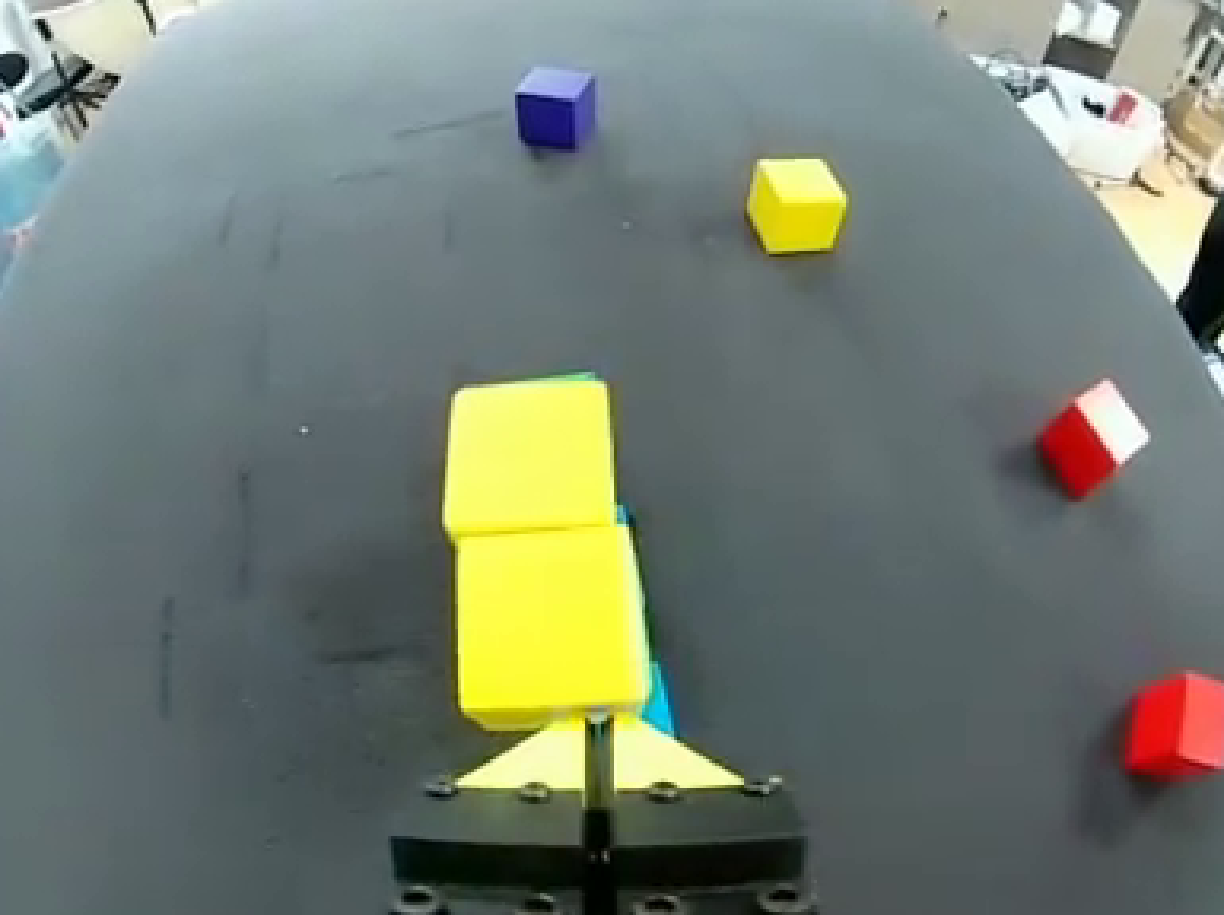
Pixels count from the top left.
(1) Would the small yellow cube seen at x=526, y=443 go between two walls 6 cm apart?
Solution: yes
(2) Camera distance of the red cube seen at x=1092, y=436?
Solution: 19.7 cm
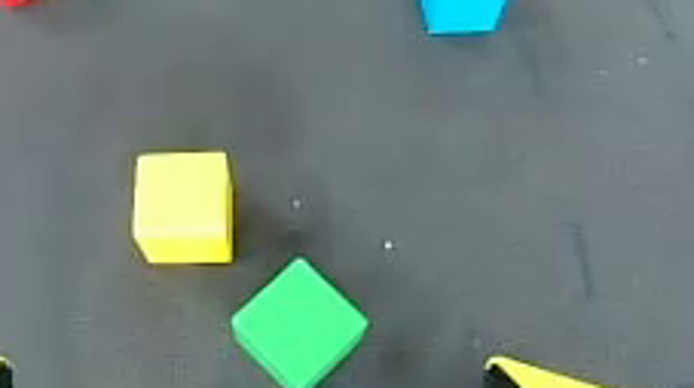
(3) Would the green cube seen at x=301, y=331 go between two walls 2 cm apart?
Solution: no
(4) Camera distance of the green cube seen at x=301, y=331?
Solution: 18.6 cm
